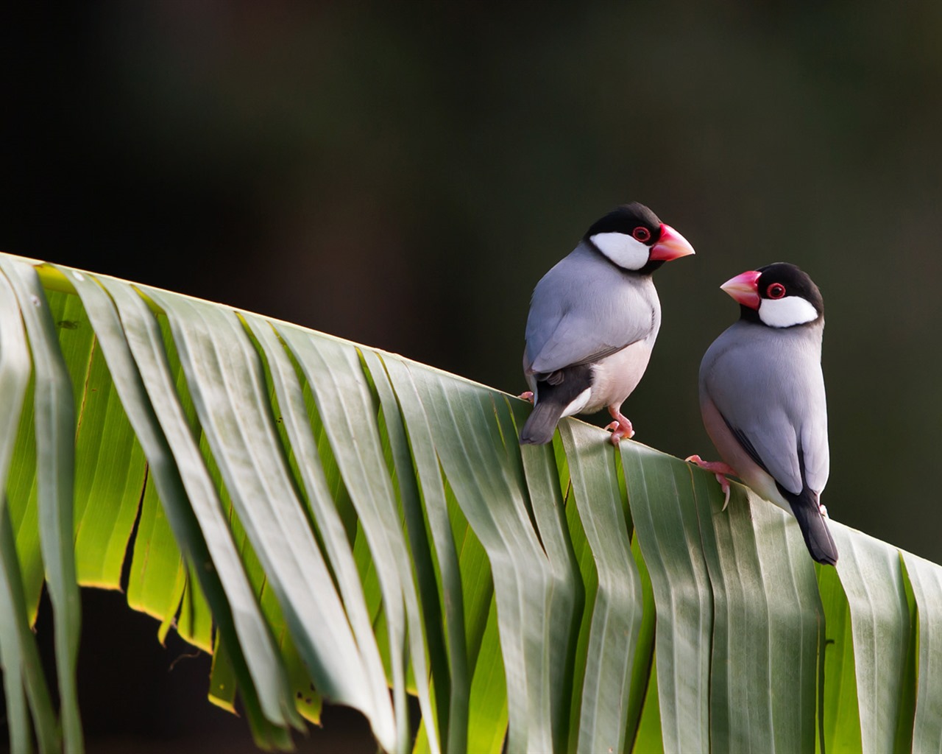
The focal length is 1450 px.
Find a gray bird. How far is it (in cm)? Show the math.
Position in the image: (773, 397)
Edges: (761, 268), (815, 559)
Size in pixels = sqrt((815 - 761)**2 + (559 - 268)**2) = 296 px
Real size ~ 12.5 cm
Depth = focal length * real size / size in pixels = 1450 * 12.5 / 296 = 61.2 cm
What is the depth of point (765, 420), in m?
0.594
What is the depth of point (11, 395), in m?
0.382
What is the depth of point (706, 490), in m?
0.534
